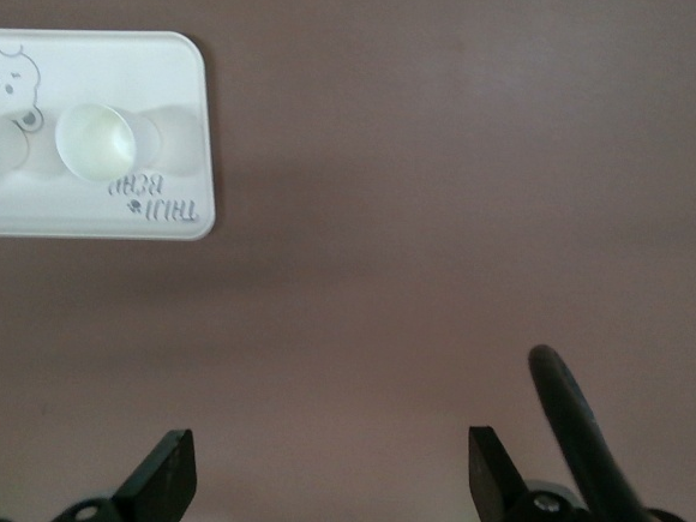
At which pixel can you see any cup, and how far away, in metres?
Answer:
column 96, row 139, 0.48m
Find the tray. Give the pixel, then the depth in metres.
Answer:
column 47, row 215, 0.55m
